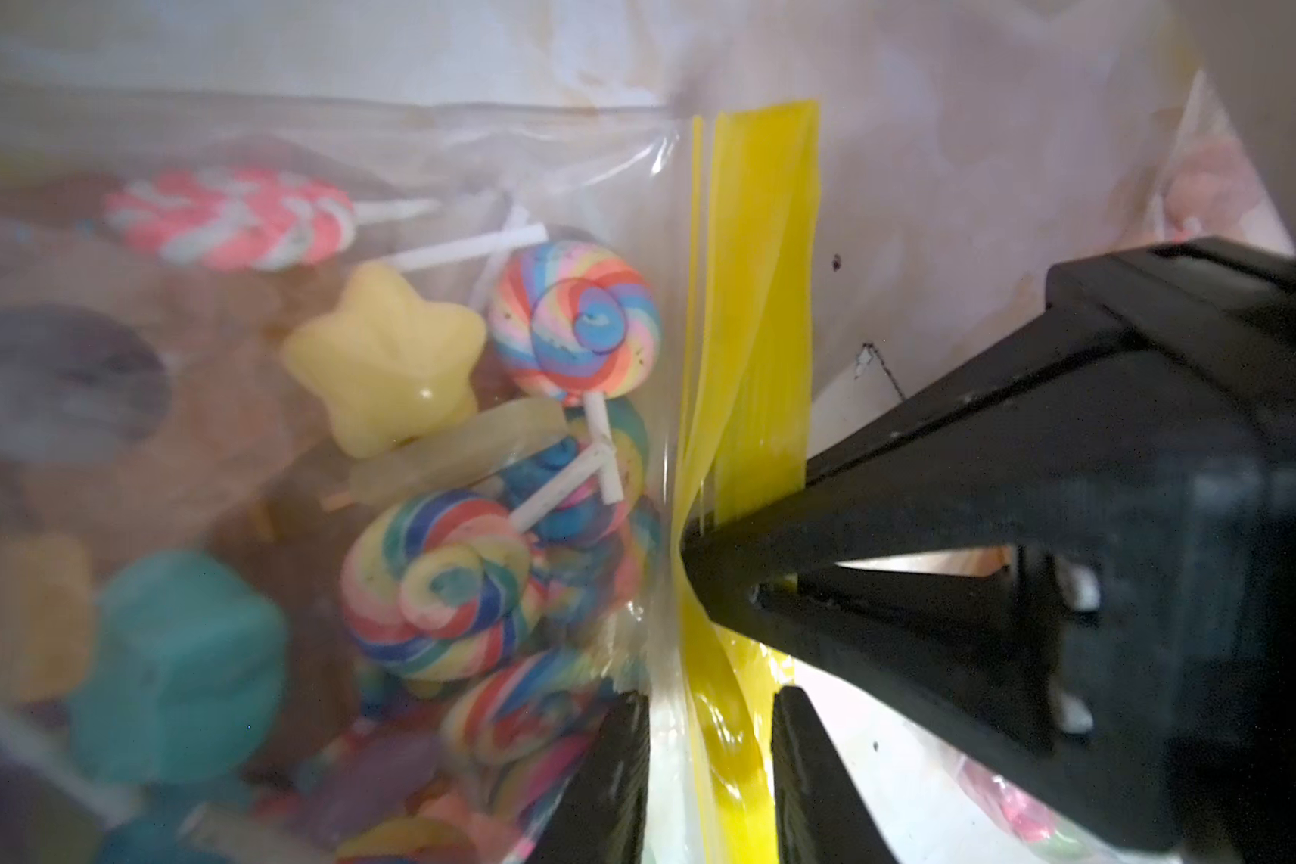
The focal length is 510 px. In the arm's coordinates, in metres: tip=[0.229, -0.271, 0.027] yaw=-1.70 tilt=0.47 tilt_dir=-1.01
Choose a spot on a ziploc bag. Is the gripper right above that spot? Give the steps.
Ziploc bag: pixel (327, 367)
Spot straight below the gripper: (683, 690)
Gap right in the picture ≈ -0.052 m
Gap up in the picture ≈ 0.064 m
Picture right, in the arm's axes = (cos(yaw), sin(yaw)) = (cos(-1.70), sin(-1.70)) = (-0.129, -0.992)
Picture up, in the arm's axes = (-sin(yaw), cos(yaw)) = (0.992, -0.129)
Move = gap right × picture right + gap up × picture up = -0.052 × (-0.129, -0.992) + 0.064 × (0.992, -0.129) = (0.070, 0.043) m
Goal = tip + move = (0.229, -0.271) + (0.070, 0.043) = (0.299, -0.228) m
Distance to move = √(0.070² + 0.043²) = 0.082 m
Lined up (within 0.02 m)? 0.082 ≥ 0.02, so no
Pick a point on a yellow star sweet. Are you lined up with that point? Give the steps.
Yellow star sweet: pixel (383, 357)
Spot straight below the gripper: (683, 690)
Gap right in the picture ≈ -0.046 m
Gap up in the picture ≈ 0.065 m
Picture right, in the arm's axes = (cos(yaw), sin(yaw)) = (cos(-1.70), sin(-1.70)) = (-0.129, -0.992)
Picture up, in the arm's axes = (-sin(yaw), cos(yaw)) = (0.992, -0.129)
Move = gap right × picture right + gap up × picture up = -0.046 × (-0.129, -0.992) + 0.065 × (0.992, -0.129) = (0.070, 0.037) m
Goal = tip + move = (0.229, -0.271) + (0.070, 0.037) = (0.299, -0.234) m
Distance to move = √(0.070² + 0.037²) = 0.079 m
Lined up (within 0.02 m)? 0.079 ≥ 0.02, so no
